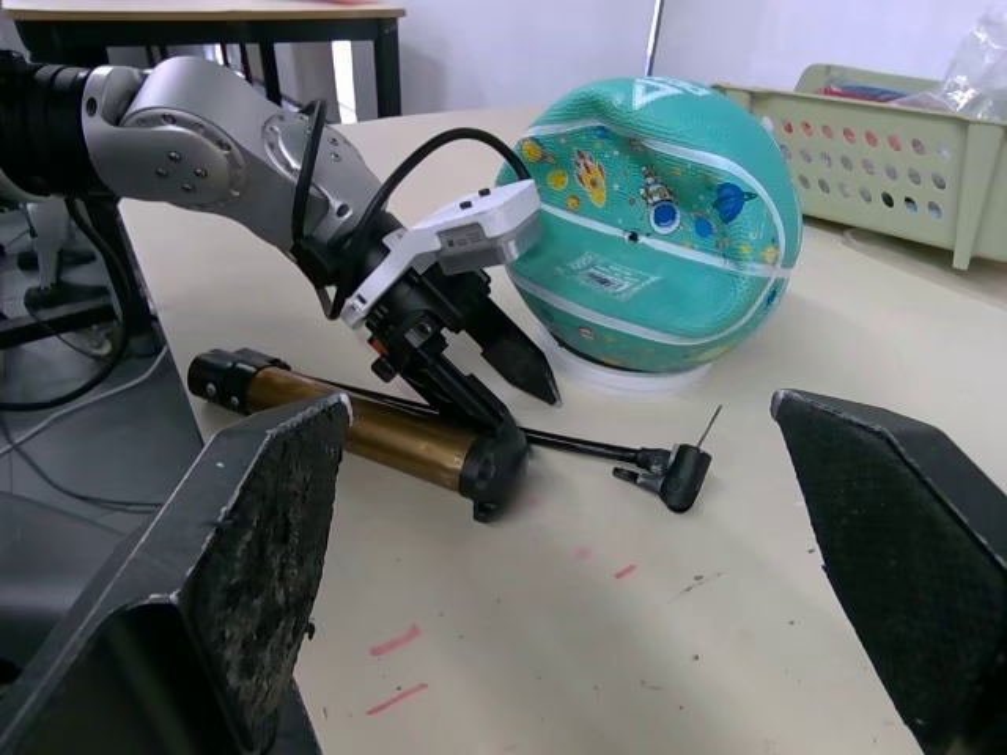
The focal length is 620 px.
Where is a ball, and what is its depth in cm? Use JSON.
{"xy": [663, 260], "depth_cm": 31.8}
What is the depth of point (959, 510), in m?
0.06
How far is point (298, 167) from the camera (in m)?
0.28
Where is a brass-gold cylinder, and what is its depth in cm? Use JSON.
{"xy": [414, 444], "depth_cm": 28.6}
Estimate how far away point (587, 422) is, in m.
0.33
